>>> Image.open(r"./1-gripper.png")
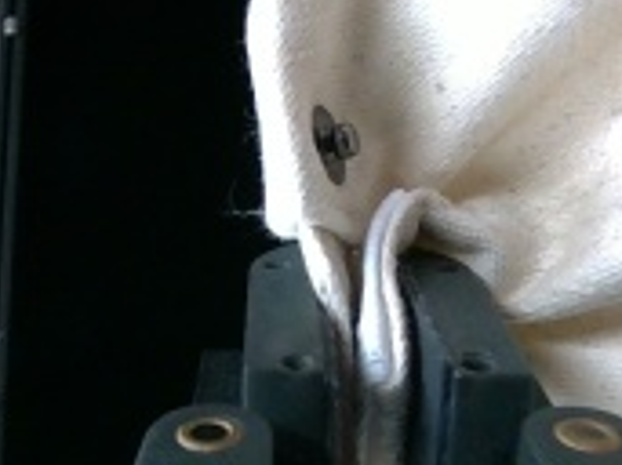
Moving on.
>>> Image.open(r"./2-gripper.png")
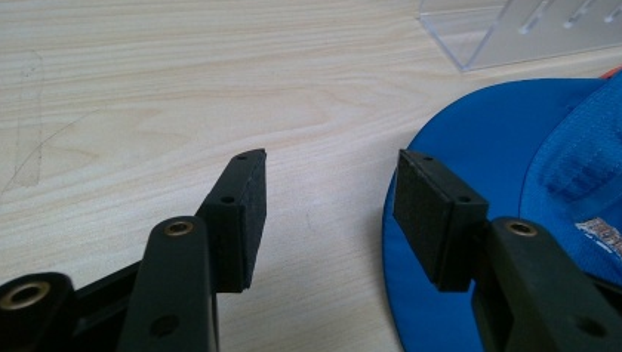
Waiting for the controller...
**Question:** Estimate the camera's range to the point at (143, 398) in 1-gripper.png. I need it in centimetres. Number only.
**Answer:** 118.6

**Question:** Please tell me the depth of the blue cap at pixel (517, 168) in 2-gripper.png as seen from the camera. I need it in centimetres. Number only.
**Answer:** 14.6

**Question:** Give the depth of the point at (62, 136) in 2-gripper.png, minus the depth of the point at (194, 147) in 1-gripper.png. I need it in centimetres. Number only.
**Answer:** -105.5

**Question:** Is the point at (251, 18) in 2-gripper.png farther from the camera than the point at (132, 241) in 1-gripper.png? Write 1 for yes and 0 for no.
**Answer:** 0

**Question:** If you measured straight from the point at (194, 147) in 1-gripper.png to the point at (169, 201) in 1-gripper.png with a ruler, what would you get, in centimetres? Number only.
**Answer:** 9.2

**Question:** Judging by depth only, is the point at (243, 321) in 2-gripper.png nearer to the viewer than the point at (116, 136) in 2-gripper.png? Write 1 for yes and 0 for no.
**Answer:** 1

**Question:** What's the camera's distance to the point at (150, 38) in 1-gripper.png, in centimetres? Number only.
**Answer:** 117.2

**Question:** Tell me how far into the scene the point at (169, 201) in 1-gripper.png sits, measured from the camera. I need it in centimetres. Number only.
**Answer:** 119.2

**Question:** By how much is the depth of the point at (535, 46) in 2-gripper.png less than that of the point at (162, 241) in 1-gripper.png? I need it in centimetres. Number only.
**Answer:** 97.4

